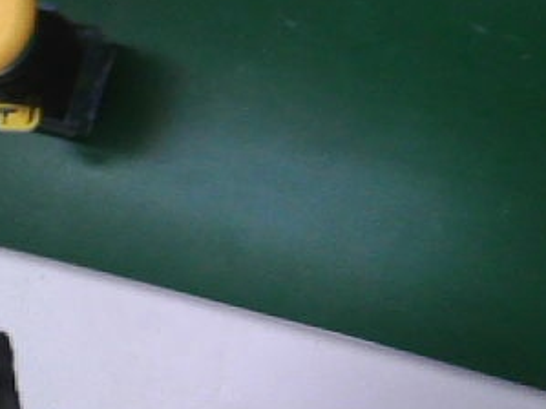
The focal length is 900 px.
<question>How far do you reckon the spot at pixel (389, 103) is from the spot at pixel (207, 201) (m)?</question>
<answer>0.068 m.</answer>
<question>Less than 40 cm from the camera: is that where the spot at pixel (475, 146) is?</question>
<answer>Yep.</answer>
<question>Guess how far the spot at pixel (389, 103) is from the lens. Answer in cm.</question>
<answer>29.0 cm.</answer>
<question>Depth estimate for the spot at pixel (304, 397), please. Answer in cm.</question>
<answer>35.0 cm.</answer>
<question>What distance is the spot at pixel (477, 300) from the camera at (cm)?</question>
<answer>27.8 cm.</answer>
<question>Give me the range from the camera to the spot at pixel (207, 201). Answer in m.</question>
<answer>0.293 m.</answer>
